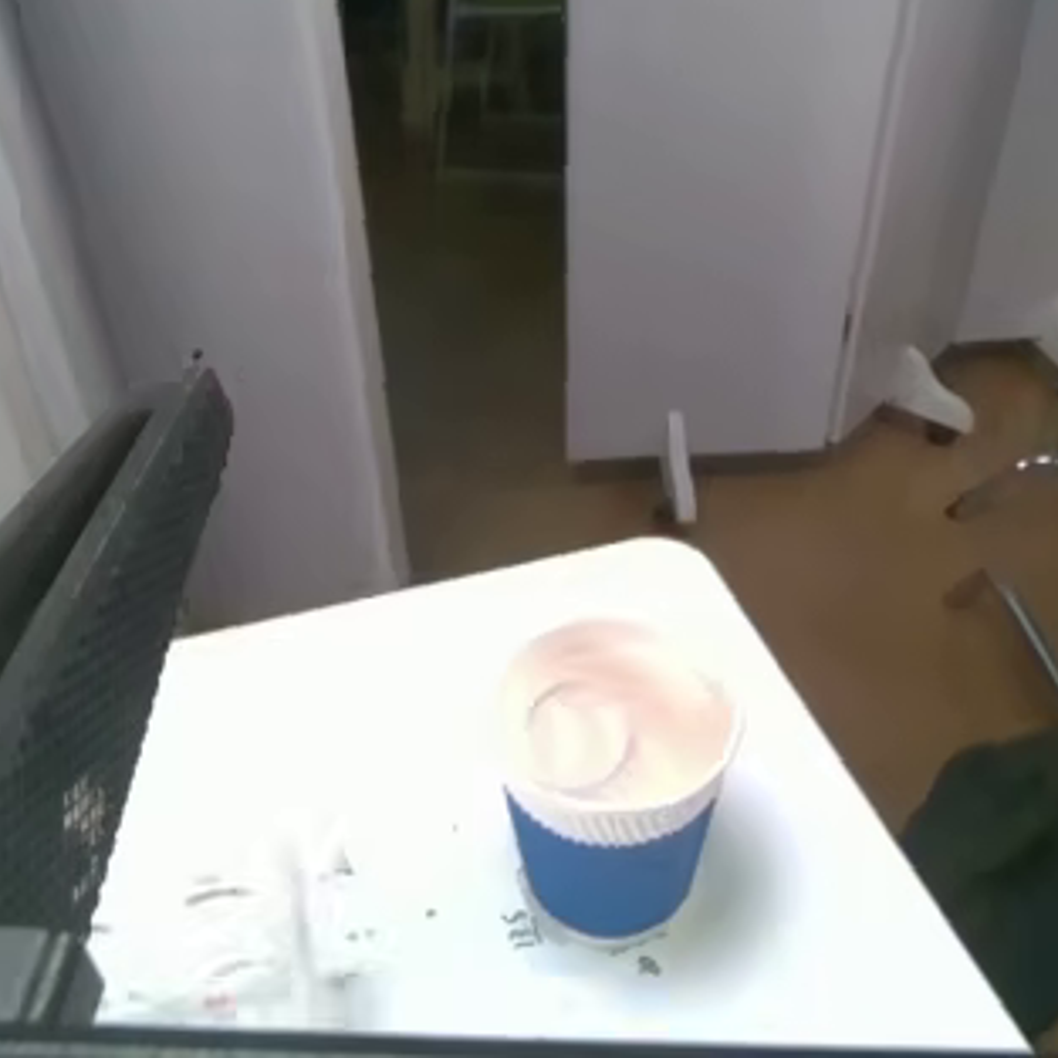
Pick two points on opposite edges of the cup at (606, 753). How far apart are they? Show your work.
Real size ~ 9.9 cm
Endpoints: (551, 919), (647, 630)
Size in the image = sqrt((647 - 551)**2 + (919 - 630)**2) = 305 px
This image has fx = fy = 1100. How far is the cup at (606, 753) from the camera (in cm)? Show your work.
Depth = focal length * real size / size in the image = 1100 * 9.9 / 305 = 35.7 cm
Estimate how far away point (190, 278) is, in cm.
107.5
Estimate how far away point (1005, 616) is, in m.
1.44
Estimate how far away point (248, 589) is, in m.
1.34
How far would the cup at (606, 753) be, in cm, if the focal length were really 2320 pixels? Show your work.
Depth = focal length * real size / size in the image = 2320 * 9.9 / 305 = 75.3 cm
